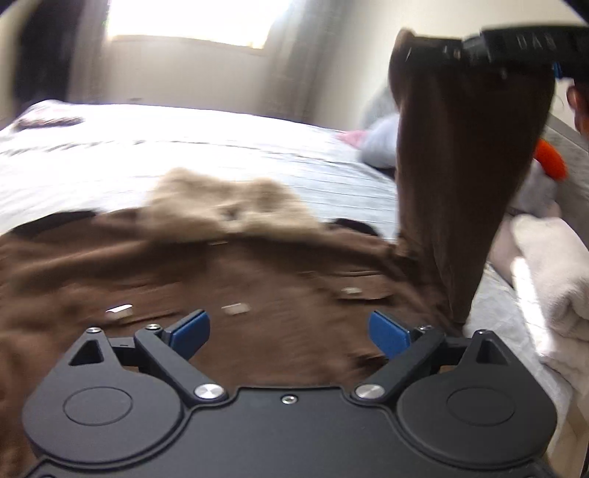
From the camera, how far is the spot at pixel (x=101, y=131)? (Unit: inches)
24.6in

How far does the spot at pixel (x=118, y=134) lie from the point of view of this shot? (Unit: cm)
63.5cm

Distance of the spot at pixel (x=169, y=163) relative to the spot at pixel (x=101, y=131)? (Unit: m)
0.356m

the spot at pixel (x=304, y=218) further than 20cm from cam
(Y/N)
Y

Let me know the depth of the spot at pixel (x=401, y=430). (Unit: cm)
4.6cm

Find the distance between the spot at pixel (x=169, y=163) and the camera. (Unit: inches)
21.1in

